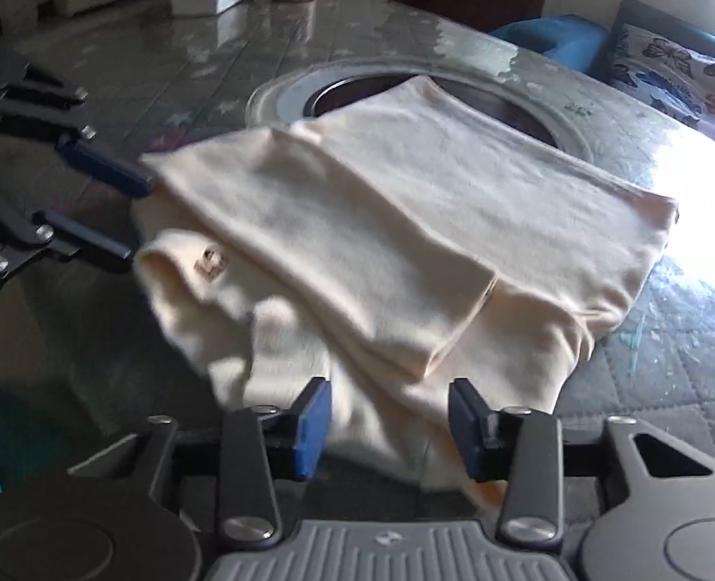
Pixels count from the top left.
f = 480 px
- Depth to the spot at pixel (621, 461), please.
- about 69 mm
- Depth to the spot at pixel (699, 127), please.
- about 1225 mm
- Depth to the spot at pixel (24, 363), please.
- about 201 mm
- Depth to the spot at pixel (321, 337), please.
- about 215 mm
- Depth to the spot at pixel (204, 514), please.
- about 158 mm
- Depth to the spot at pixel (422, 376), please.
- about 199 mm
